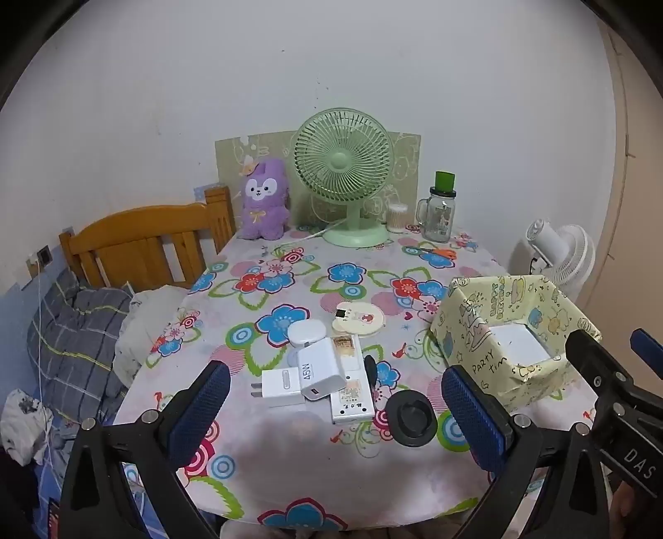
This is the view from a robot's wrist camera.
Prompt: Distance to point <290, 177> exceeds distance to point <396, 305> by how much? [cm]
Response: 25.6 cm

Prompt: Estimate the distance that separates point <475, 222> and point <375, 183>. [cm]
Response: 46.5 cm

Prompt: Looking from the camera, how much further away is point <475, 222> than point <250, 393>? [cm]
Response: 47.2 cm

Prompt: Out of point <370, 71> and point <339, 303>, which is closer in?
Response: point <339, 303>

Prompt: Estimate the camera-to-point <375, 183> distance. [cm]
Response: 49.6 cm

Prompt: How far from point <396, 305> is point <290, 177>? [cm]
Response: 48.8 cm

